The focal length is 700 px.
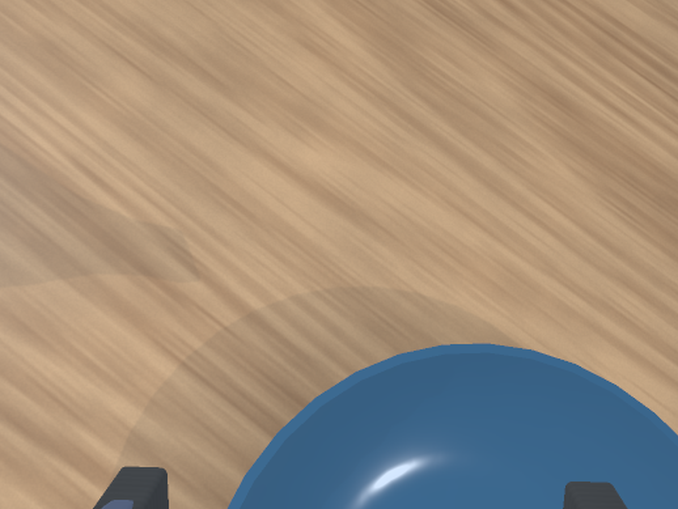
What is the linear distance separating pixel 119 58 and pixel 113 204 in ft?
0.208

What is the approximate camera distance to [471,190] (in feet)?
0.901

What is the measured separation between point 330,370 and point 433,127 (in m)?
0.111

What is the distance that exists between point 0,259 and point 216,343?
7.7 centimetres

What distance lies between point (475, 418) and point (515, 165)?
11.0cm

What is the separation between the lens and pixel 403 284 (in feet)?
0.835

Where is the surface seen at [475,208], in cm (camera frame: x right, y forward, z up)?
(5.4, 27.2, 1.8)

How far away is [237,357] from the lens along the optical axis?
0.235m

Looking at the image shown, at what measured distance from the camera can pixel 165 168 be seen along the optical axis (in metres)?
0.259

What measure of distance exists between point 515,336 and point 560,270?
0.115 feet

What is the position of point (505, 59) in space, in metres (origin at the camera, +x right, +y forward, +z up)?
(0.073, 0.303, 0.085)

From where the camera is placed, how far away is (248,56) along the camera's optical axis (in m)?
0.284

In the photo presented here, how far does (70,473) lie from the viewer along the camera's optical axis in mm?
214

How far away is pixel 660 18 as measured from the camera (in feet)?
1.073

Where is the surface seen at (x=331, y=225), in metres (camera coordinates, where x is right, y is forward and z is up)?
(-0.003, 0.260, 0.011)

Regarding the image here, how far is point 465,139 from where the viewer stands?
0.931 feet

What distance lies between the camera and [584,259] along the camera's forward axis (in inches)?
10.62
